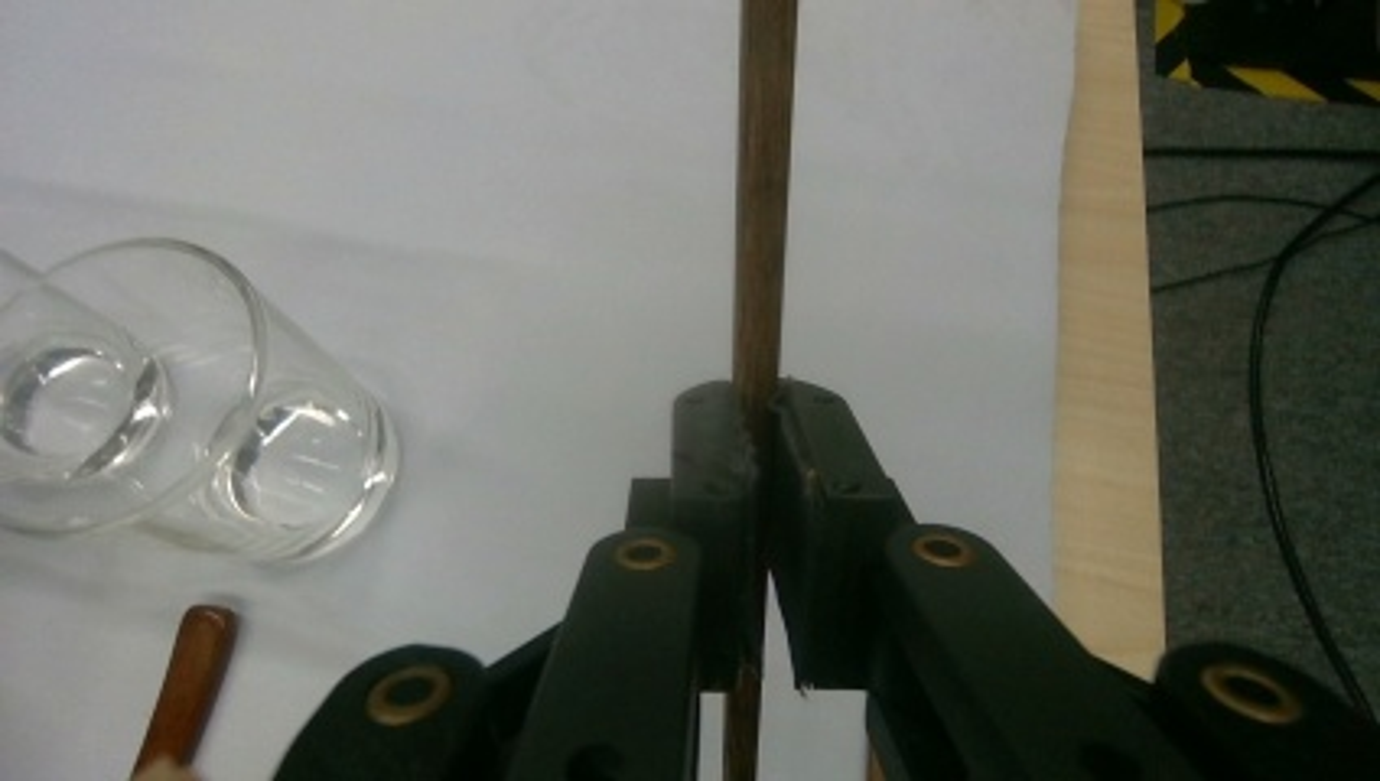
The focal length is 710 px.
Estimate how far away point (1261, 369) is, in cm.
97.9
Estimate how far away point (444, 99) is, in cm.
29.4
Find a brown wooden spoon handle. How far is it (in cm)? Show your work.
Pixel: (203, 645)
Edges: (164, 684), (214, 700)
Size in pixels = √((214 − 164)² + (700 − 684)²) = 52 px
True size ≈ 1.5 cm
Depth = focal length × true size / size in pixels = 710 × 1.5 / 52 = 20.5 cm
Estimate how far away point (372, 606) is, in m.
0.22
